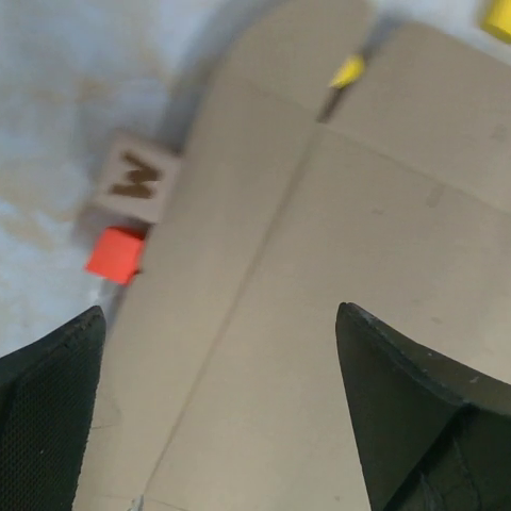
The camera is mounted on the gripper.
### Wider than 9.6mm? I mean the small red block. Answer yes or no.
Yes.

